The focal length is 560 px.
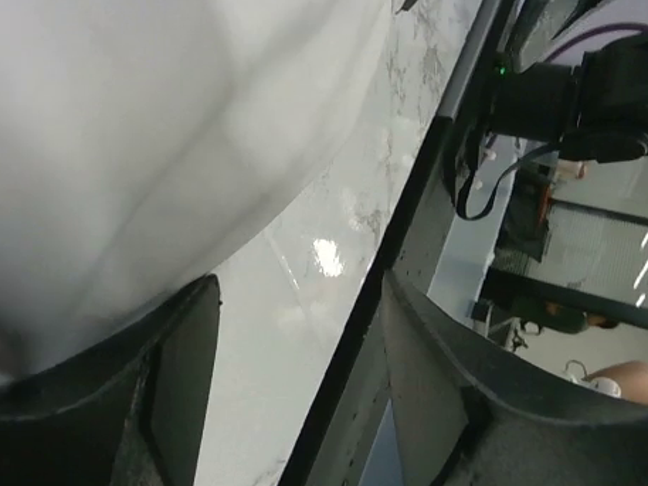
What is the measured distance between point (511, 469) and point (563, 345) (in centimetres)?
473.4

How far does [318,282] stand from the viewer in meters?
0.236

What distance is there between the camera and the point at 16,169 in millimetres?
88

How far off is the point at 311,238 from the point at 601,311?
4.520 m

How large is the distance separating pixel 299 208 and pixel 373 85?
73 mm

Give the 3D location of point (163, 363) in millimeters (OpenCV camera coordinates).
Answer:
(-27, 20, 92)

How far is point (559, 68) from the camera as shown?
42.8cm

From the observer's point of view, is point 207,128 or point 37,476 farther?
point 207,128

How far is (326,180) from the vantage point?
21.5cm

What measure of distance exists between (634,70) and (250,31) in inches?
13.77

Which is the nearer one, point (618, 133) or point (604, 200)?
point (618, 133)

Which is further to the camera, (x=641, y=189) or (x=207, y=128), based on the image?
(x=641, y=189)

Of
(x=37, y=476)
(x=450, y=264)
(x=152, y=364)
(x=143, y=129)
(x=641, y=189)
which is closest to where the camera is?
(x=37, y=476)

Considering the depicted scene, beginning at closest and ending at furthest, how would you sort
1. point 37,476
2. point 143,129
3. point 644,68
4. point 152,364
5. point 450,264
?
point 37,476 < point 152,364 < point 143,129 < point 644,68 < point 450,264

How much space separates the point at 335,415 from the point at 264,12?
226 millimetres

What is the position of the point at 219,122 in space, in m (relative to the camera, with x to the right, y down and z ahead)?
(-0.027, -0.031, 0.138)

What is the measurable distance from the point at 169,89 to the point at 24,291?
0.051 m

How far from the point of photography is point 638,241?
4277 millimetres

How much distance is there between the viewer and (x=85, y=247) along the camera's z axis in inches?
4.24

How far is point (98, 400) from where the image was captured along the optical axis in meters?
0.068

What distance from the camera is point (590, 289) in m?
4.393

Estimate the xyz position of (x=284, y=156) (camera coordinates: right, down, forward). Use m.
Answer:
(-0.013, -0.028, 0.176)

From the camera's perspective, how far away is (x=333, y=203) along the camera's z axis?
227mm
